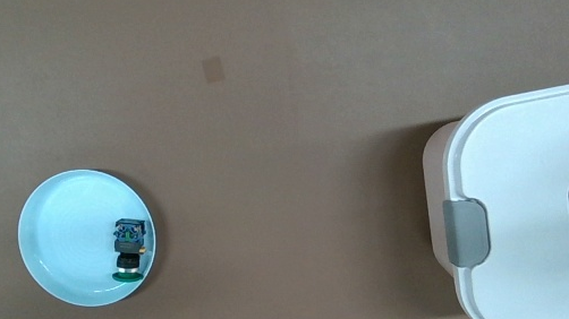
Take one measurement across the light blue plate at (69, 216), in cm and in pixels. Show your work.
Real span ≈ 18.4 cm
Opposite edges: (86, 170), (86, 305)
Span in pixels = 305 − 170 = 135 px
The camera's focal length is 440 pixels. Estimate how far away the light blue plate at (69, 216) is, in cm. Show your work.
Depth = focal length × real span / span in pixels = 440 × 18.4 / 135 = 60.0 cm
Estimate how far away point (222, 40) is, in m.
0.550
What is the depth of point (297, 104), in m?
0.555
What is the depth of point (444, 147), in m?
0.412
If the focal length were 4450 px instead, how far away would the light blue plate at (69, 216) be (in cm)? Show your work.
Depth = focal length × real span / span in pixels = 4450 × 18.4 / 135 = 606.5 cm
